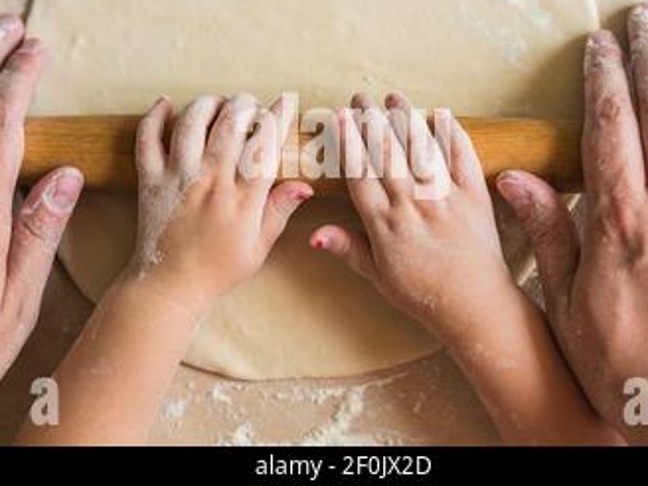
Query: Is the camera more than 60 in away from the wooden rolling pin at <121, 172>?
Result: no
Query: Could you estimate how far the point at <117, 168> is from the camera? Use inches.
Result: 27.3 in
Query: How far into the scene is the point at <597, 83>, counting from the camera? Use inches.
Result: 27.6 in
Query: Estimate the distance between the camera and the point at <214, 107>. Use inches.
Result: 27.3 in
